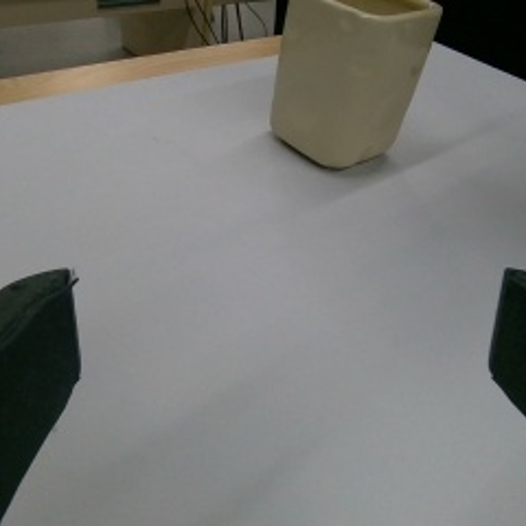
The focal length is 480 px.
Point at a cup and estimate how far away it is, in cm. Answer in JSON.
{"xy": [351, 75], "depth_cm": 29.4}
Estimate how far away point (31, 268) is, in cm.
24.7
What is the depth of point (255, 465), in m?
0.185
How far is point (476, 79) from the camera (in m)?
0.528
